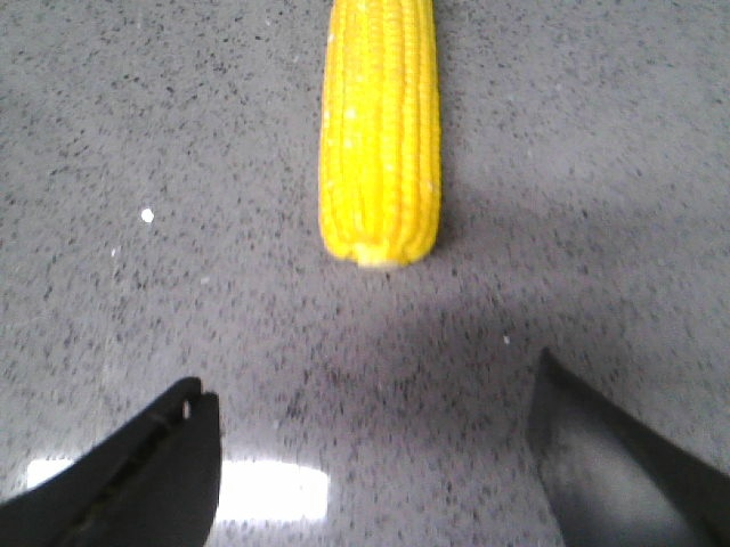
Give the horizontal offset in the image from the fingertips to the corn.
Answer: 0.3 centimeters right
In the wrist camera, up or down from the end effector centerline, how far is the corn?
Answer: 4.2 centimeters up
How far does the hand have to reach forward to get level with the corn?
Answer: Around 13.2 centimeters
